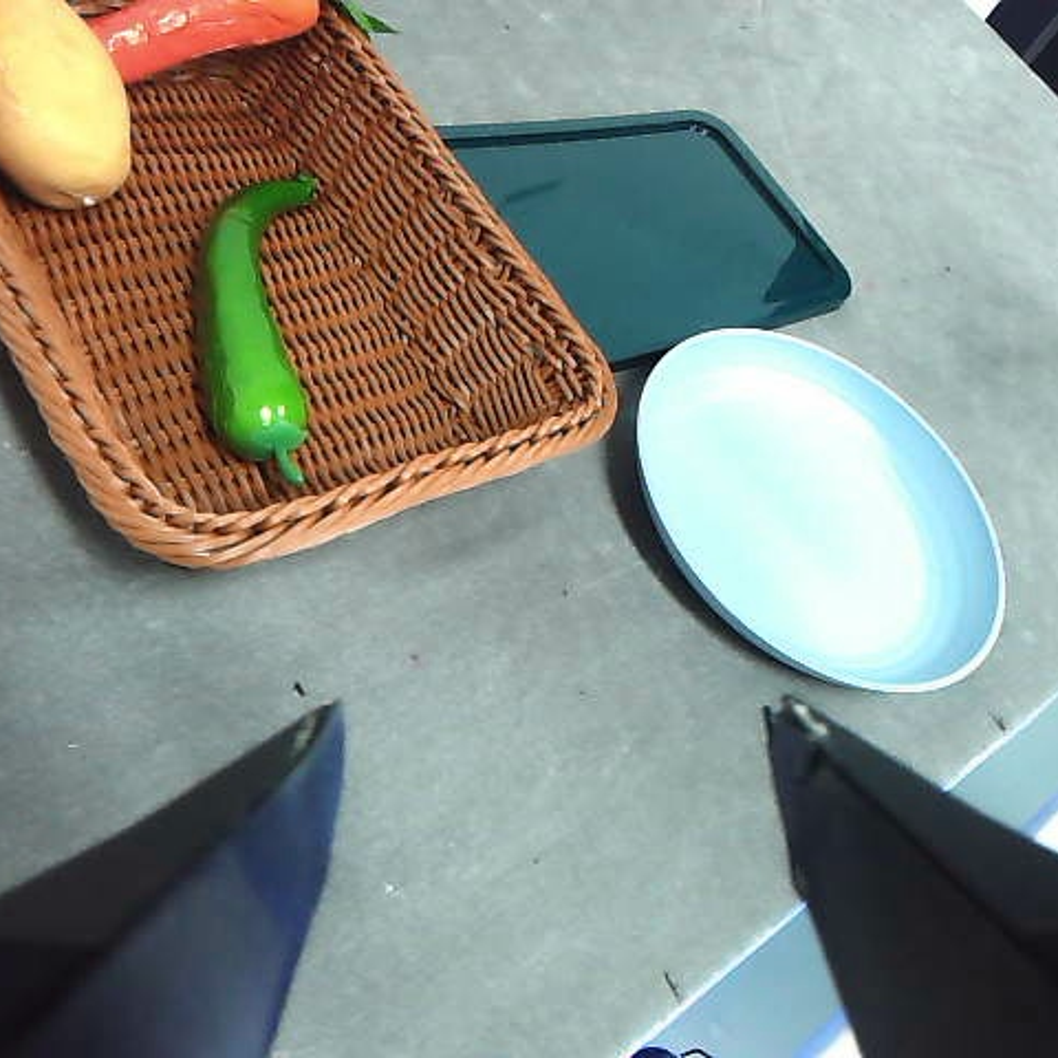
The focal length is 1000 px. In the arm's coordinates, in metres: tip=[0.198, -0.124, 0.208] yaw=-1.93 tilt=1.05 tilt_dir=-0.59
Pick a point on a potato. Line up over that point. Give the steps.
Potato: pixel (23, 93)
Spot straight below the gripper: (297, 1027)
Error right in the picture ~ -0.145 m
Error up in the picture ~ 0.261 m
Picture right, in the arm's axes = (cos(yaw), sin(yaw)) = (cos(-1.93), sin(-1.93)) = (-0.352, -0.936)
Picture up, in the arm's axes = (-sin(yaw), cos(yaw)) = (0.936, -0.352)
Move = error right * picture right + error up * picture up = -0.145 * (-0.352, -0.936) + 0.261 * (0.936, -0.352) = (0.295, 0.044) m
Goal = tip + move = (0.198, -0.124) + (0.295, 0.044) = (0.493, -0.080) m
Length of the move = sqrt(0.295**2 + 0.044**2) = 0.298 m
Already lined up (within 0.02 m)? 0.298 >= 0.02, so no
